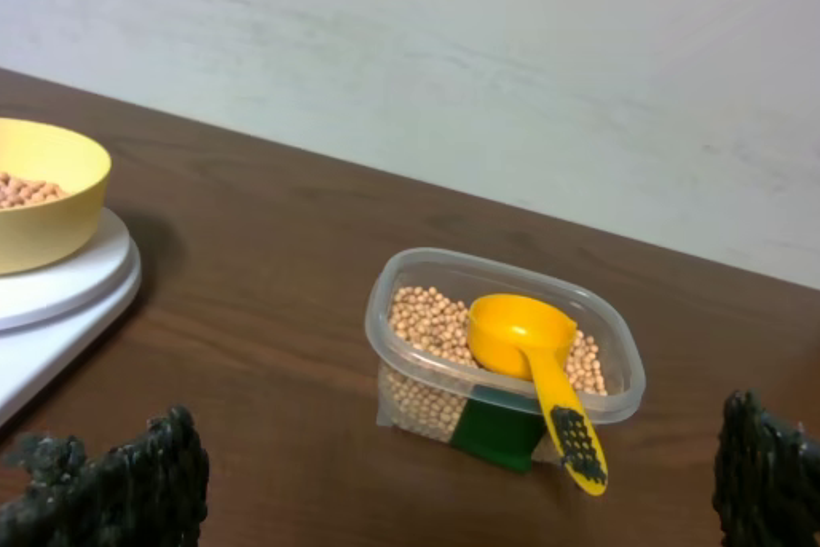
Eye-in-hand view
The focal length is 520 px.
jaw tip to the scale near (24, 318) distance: 27.6 centimetres
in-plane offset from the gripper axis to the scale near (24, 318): left: 21.9 centimetres and down: 5.8 centimetres
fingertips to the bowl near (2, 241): 27.1 centimetres
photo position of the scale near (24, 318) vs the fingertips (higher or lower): higher
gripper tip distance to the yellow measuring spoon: 22.0 centimetres
